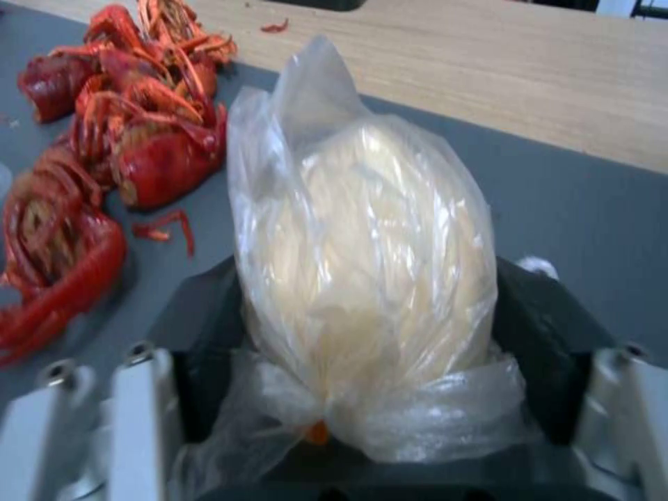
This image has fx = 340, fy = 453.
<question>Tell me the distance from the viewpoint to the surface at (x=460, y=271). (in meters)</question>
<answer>approximately 0.093 m</answer>
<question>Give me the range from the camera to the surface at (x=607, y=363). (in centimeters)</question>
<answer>approximately 7.8 cm</answer>
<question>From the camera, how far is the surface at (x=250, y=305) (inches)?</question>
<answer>approximately 4.0 in</answer>
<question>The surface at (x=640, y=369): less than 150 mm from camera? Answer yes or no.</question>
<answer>yes</answer>
